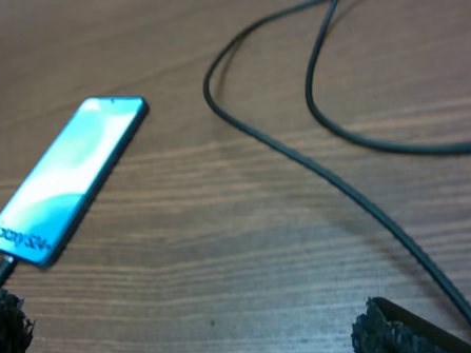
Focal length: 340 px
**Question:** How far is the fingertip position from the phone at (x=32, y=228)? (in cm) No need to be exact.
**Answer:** approx 19 centimetres

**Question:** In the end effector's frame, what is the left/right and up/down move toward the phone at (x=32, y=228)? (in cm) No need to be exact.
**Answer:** left 12 centimetres; down 6 centimetres

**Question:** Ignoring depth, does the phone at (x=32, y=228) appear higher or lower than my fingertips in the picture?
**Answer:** higher

